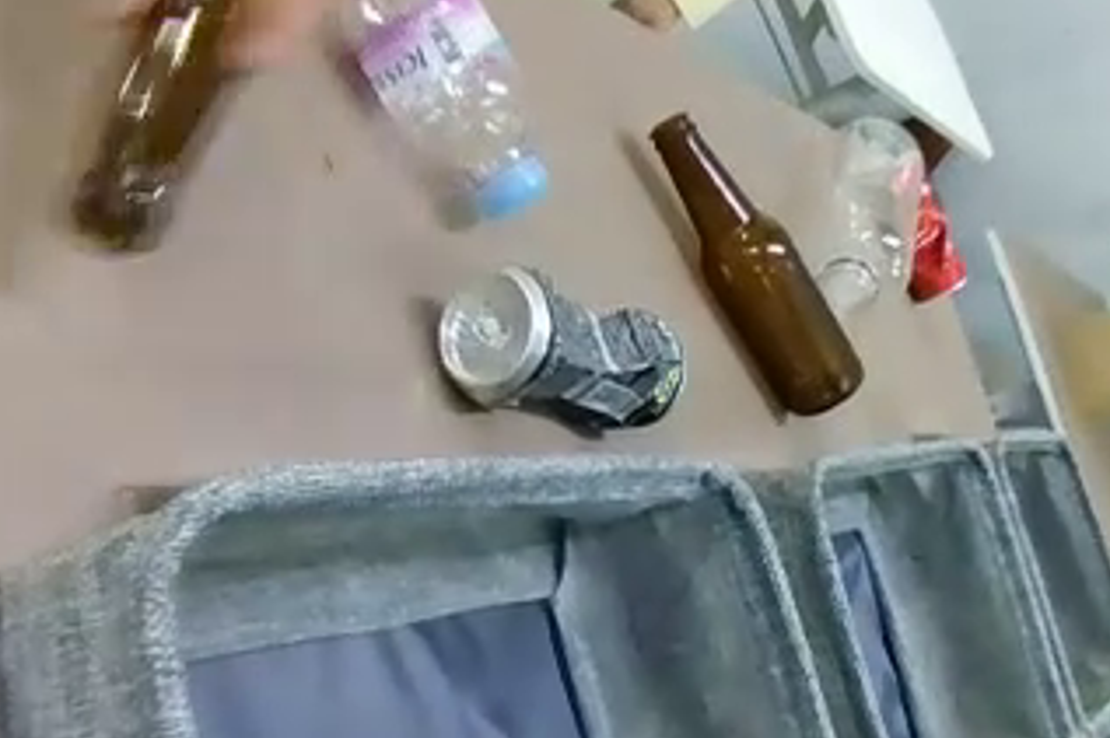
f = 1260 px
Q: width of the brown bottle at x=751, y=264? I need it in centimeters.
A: About 5.1 cm
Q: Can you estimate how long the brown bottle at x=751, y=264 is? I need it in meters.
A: About 0.191 m
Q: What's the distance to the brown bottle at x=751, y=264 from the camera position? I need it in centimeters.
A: About 69.1 cm
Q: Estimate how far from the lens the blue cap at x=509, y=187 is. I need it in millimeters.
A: About 505 mm
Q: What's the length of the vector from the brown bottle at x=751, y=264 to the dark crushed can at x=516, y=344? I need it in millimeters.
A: About 260 mm
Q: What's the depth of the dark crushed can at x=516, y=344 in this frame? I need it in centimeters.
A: About 46.6 cm
